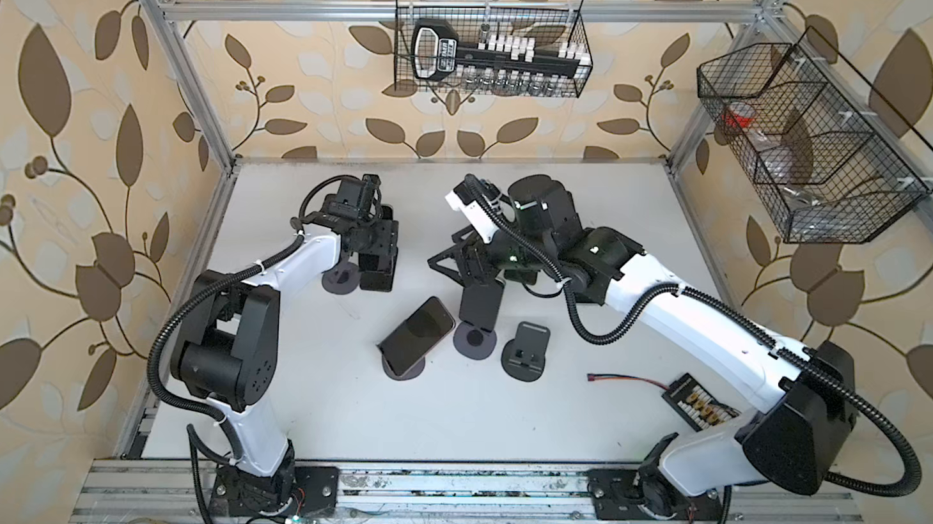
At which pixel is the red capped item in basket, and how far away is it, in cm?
(741, 114), 89.4 cm
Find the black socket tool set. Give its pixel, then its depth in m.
(513, 61), 0.839 m
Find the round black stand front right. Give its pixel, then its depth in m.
(524, 356), 0.843 m
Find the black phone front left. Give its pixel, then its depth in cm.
(404, 346), 85.2 cm
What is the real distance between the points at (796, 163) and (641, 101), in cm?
38.1
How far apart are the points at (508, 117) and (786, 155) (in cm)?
55.8
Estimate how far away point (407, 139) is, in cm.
121.9
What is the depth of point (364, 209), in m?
0.775
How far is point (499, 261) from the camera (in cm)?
65.2
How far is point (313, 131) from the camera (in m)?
1.203
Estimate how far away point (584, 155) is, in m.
1.260
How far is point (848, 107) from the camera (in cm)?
72.2
